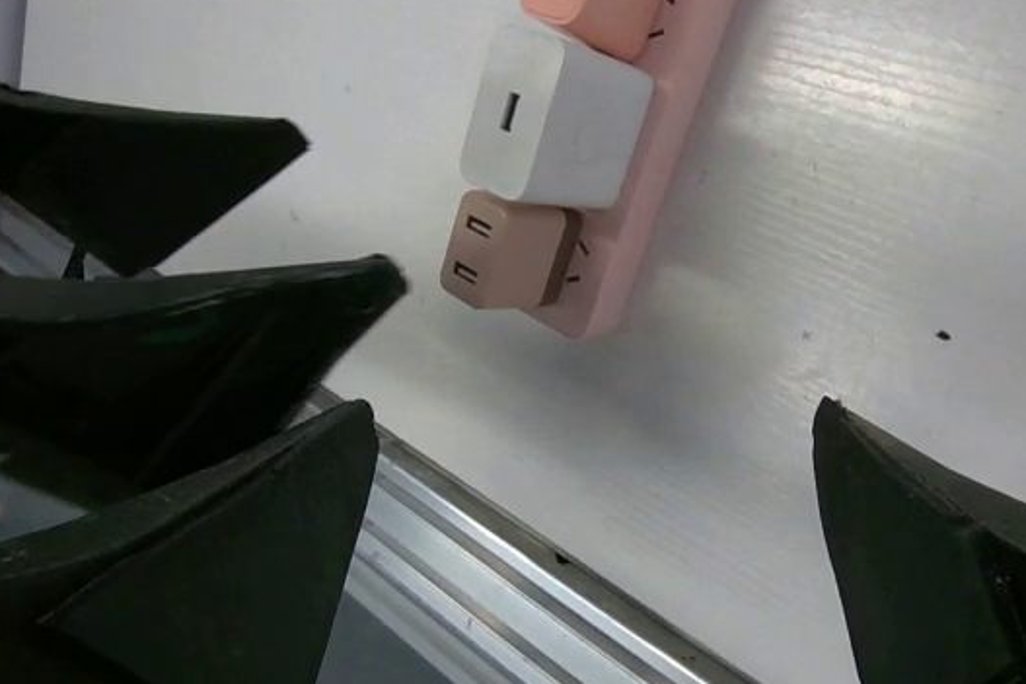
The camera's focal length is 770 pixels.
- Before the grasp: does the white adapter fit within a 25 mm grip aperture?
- no
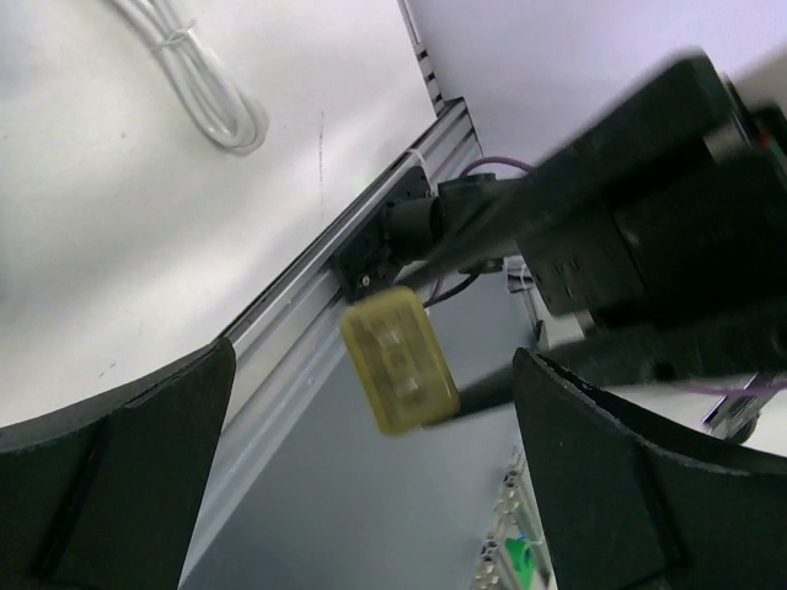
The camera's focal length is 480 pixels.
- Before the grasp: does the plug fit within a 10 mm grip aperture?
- no
